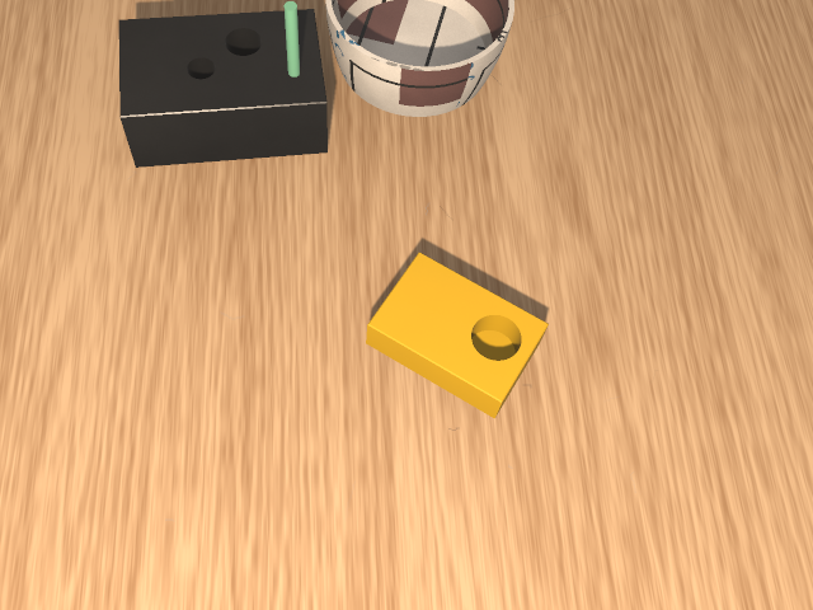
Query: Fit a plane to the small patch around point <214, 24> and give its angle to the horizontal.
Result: 0°
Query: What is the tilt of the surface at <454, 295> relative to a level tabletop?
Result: 0°
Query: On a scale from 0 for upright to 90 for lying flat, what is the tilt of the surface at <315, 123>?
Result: 0°
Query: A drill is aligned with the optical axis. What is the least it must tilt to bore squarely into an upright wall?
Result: 62°
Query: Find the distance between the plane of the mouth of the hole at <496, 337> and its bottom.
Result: 1.4 cm
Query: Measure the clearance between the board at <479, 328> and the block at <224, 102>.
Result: 7.5 cm
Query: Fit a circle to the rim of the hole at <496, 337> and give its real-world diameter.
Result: 2.1 cm
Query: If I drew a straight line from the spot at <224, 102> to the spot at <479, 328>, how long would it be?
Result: 14.6 cm
